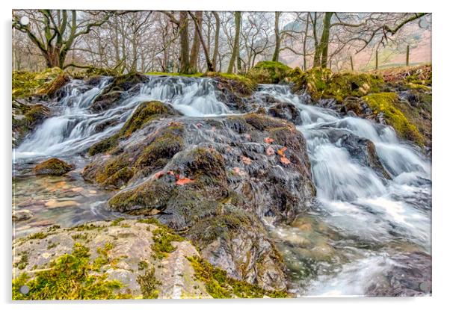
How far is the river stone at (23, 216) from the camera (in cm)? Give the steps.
Endpoints: (12, 216), (33, 214)
Actual span ≈ 18.5 cm
Apparent span = √((33 - 12)² + (216 - 214)²) = 21 px
Focal length ≈ 270 px
Depth = focal length × actual span / apparent span = 270 × 18.5 / 21 = 237.9 cm
